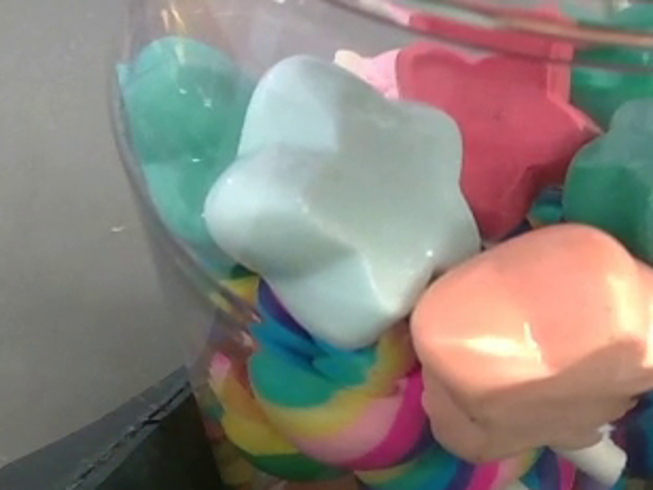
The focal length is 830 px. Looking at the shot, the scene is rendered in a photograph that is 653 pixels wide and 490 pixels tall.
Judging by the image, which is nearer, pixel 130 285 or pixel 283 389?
pixel 283 389

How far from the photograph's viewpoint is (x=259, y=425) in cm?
9.0

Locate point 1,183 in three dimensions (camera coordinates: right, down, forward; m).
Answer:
(-0.070, -0.013, 0.190)

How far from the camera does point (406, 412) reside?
7.1 cm

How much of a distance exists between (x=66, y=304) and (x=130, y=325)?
0.014 metres

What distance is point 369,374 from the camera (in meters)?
0.069

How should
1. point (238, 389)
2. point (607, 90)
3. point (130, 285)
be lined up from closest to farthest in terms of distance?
1. point (607, 90)
2. point (238, 389)
3. point (130, 285)

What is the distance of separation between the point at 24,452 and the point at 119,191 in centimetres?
6.1

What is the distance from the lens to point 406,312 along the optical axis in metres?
0.062

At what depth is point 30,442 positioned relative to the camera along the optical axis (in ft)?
0.501

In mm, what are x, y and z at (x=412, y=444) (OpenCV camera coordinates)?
(8, 18, 73)

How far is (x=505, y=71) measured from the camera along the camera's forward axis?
0.207ft

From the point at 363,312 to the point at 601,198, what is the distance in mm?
21

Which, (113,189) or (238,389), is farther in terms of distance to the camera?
(113,189)

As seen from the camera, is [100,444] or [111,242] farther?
[111,242]

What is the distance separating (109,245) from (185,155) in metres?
0.112

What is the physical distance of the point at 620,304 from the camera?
57 millimetres

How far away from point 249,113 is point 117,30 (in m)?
0.166

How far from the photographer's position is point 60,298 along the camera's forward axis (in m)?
0.171

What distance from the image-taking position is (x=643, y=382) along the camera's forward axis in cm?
6.0

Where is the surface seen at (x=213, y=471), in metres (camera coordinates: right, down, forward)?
(-0.018, 0.037, 0.135)

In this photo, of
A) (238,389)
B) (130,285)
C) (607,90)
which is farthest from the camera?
(130,285)

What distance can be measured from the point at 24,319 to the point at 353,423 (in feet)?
0.369
